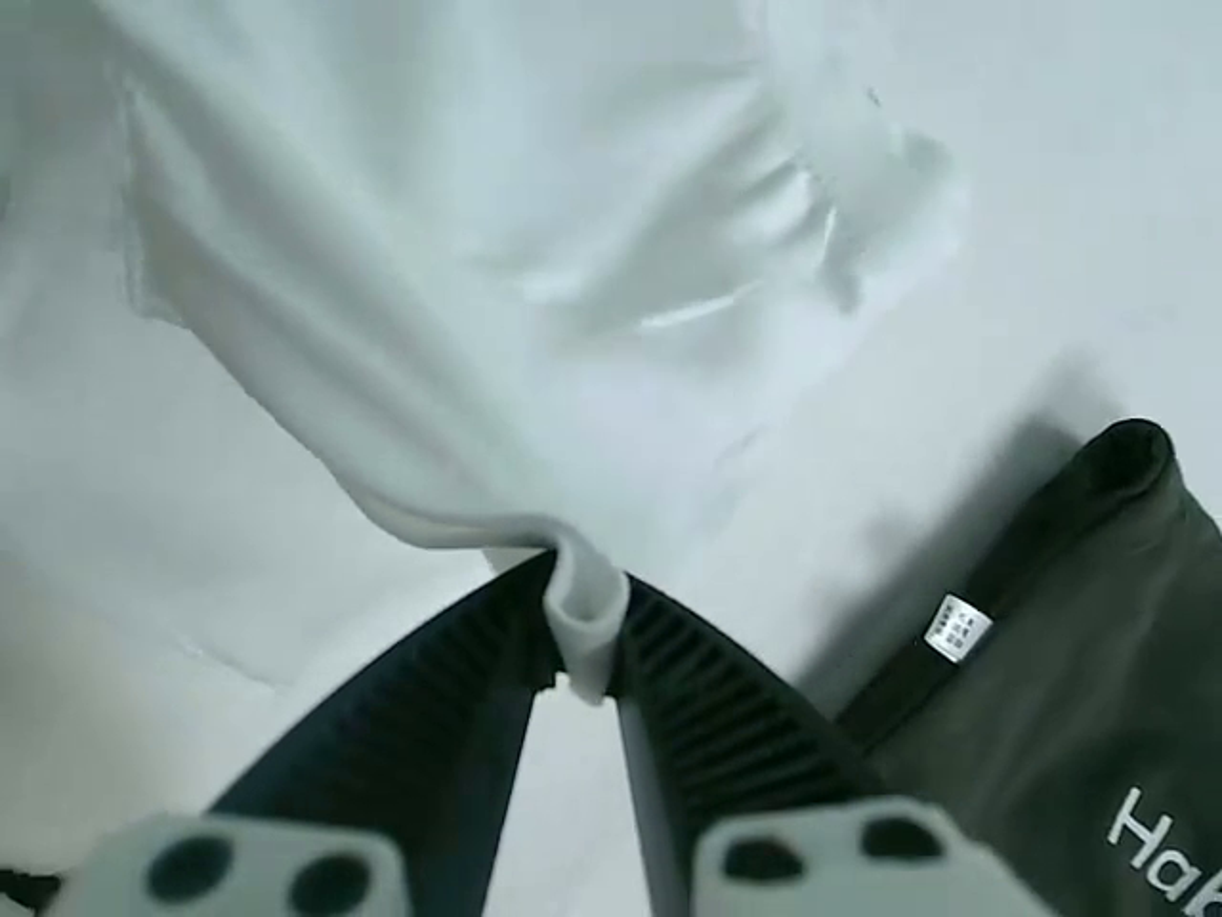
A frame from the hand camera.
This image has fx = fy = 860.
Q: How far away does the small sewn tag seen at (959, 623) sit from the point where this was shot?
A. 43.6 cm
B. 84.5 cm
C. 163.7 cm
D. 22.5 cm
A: D. 22.5 cm
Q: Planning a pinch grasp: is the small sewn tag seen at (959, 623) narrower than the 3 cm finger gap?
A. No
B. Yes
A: B. Yes
